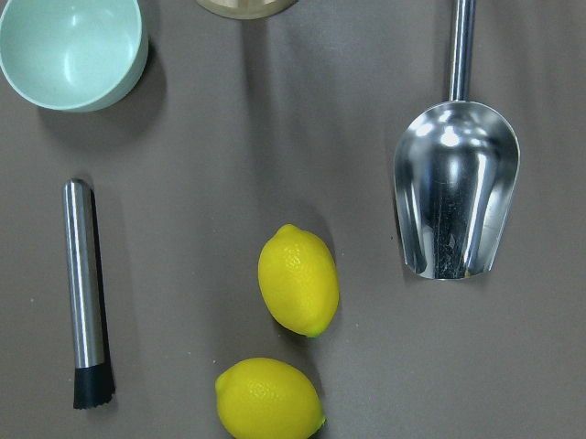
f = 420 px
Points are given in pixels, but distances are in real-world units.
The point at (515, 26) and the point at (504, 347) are 0.282 meters apart.
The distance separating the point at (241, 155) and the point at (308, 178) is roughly 0.067 meters.
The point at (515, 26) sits 0.376 meters from the camera.
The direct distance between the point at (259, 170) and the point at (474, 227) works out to 0.193 meters.
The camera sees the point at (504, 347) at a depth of 0.360 meters.
